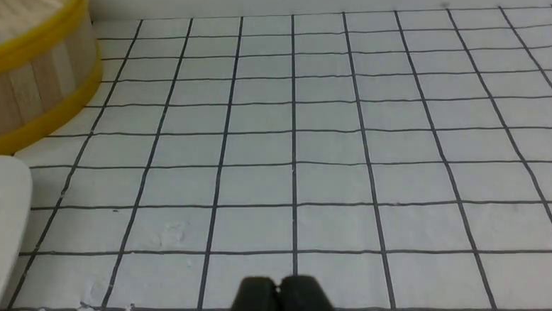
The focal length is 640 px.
depth from camera for the surface at (301, 99)
Use mm. Reply in plain English.
Answer: Somewhere near 463 millimeters.
Which is further into the scene, the surface at (421, 108) or the surface at (133, 224)? Reply in plain English.
Answer: Looks like the surface at (421, 108).
Is the distance from the camera to the surface at (283, 220) greater than the distance to the surface at (187, 80)? Yes or no?
Answer: no
